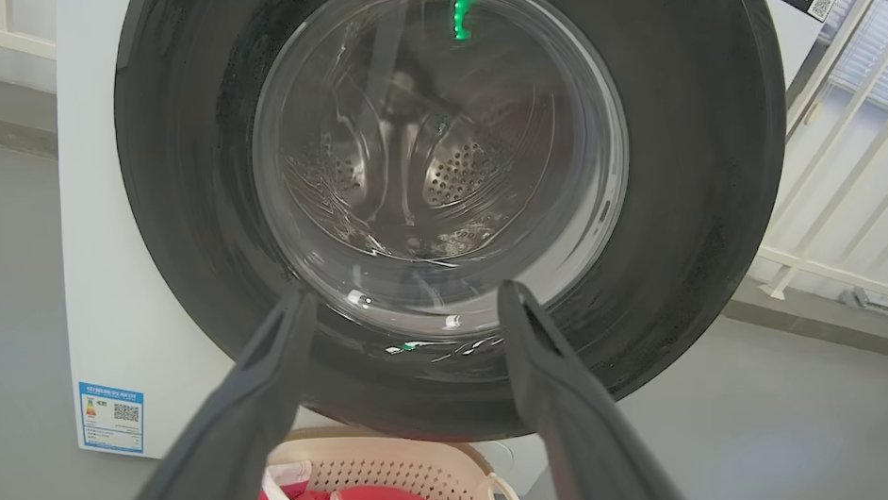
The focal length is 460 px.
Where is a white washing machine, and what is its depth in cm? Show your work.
Position in the image: (564, 41)
Endpoints: (60, 190), (775, 190)
Size in pixels = 775 - 60 = 715 px
Real size ≈ 52.1 cm
Depth = focal length · real size / size in pixels = 460 · 52.1 / 715 = 33.5 cm
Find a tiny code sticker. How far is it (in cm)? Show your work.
Position in the image: (111, 407)
Endpoints: (81, 417), (143, 418)
Size in pixels = √((143 - 81)² + (418 - 417)²) = 62 px
Real size ≈ 6.5 cm
Depth = focal length · real size / size in pixels = 460 · 6.5 / 62 = 48.2 cm
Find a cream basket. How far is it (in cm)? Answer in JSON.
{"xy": [425, 468], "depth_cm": 52.1}
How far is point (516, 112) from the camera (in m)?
0.383
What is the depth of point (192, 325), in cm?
42.7
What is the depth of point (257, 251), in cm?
38.2
